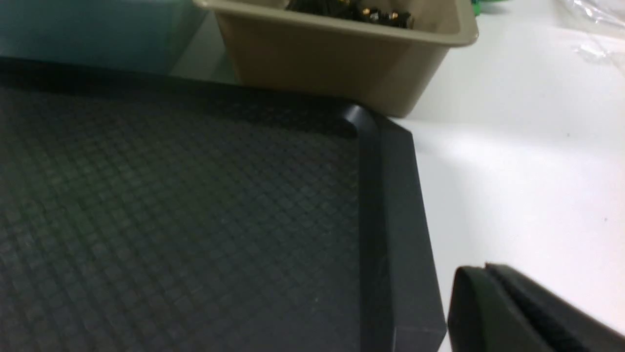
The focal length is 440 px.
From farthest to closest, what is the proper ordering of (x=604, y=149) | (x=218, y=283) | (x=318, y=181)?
(x=604, y=149) > (x=318, y=181) > (x=218, y=283)

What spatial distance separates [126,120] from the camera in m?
0.366

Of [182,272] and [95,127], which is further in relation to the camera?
[95,127]

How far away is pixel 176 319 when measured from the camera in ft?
0.786

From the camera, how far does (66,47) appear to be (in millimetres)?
394

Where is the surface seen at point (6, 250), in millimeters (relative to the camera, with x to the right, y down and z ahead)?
(-185, 39, 260)

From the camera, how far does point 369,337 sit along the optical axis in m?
0.242

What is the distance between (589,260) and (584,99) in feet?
0.808

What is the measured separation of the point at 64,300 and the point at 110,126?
163 millimetres

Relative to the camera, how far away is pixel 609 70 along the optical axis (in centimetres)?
54.9

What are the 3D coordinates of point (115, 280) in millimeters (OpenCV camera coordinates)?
(-117, 55, 254)

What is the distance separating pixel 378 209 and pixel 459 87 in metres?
0.250

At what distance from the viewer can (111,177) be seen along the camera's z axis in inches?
12.38

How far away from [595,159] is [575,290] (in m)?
0.167

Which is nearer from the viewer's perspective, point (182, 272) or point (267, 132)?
point (182, 272)

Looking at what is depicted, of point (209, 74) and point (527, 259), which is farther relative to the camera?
point (209, 74)

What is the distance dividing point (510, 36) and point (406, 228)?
1.479 ft

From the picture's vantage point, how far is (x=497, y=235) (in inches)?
12.65

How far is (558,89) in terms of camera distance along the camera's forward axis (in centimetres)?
49.9

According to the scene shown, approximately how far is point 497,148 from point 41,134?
379 millimetres

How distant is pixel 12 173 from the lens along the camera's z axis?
0.307 meters

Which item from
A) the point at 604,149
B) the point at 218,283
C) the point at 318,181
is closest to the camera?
the point at 218,283

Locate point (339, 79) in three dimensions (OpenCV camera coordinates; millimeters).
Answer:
(15, -91, 387)
